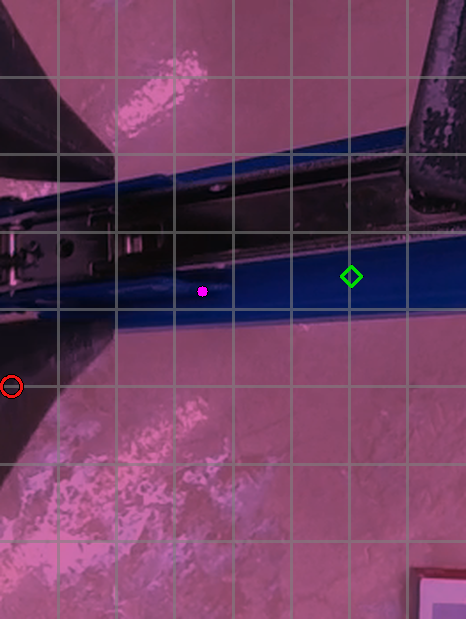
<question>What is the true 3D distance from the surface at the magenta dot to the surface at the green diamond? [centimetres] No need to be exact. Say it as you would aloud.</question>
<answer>three centimetres</answer>
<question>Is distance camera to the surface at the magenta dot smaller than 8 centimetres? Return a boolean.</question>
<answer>false</answer>
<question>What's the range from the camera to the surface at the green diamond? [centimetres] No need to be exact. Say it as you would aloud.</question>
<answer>thirteen centimetres</answer>
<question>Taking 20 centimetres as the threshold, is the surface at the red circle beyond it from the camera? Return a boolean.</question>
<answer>false</answer>
